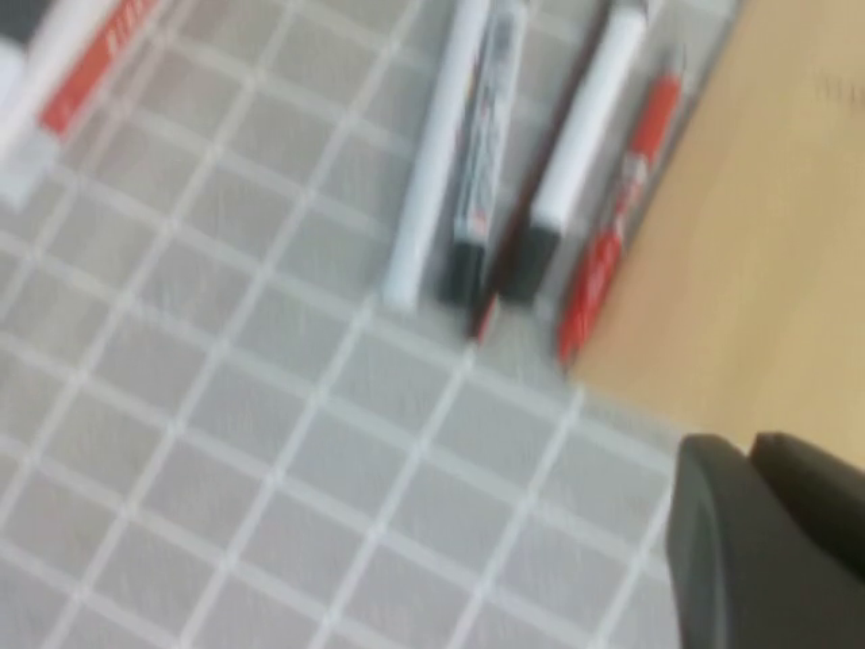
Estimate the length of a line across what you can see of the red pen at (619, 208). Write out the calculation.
Physical span ≈ 14.3 cm
Endpoints: (561, 363), (678, 53)
Span in pixels = √((678 - 561)² + (363 - 53)²) = 331 px
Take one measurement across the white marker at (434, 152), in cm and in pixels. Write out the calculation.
Physical span ≈ 1.5 cm
Endpoints: (419, 148), (453, 157)
Span in pixels = √((453 - 419)² + (157 - 148)²) = 35 px
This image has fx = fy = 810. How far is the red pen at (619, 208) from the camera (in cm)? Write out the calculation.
Distance from the camera = focal length · physical span / span in pixels = 810 · 14.3 / 331 = 35.0 cm
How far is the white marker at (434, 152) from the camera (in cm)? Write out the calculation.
Distance from the camera = focal length · physical span / span in pixels = 810 · 1.5 / 35 = 34.7 cm
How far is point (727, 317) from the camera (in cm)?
32.2
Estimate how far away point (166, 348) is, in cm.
34.8
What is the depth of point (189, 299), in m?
0.351
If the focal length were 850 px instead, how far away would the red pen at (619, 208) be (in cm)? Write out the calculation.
Distance from the camera = focal length · physical span / span in pixels = 850 · 14.3 / 331 = 36.7 cm
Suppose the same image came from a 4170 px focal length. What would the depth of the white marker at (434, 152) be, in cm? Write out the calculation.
Distance from the camera = focal length · physical span / span in pixels = 4170 · 1.5 / 35 = 178.7 cm
